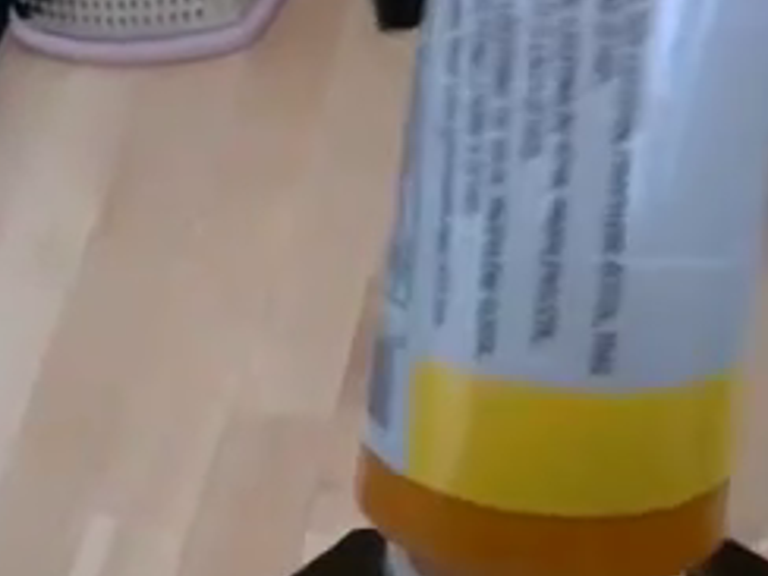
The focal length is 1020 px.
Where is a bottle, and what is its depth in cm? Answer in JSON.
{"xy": [587, 231], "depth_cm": 7.9}
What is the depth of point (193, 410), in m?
0.44
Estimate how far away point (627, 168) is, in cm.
7.8
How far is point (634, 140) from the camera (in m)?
0.08
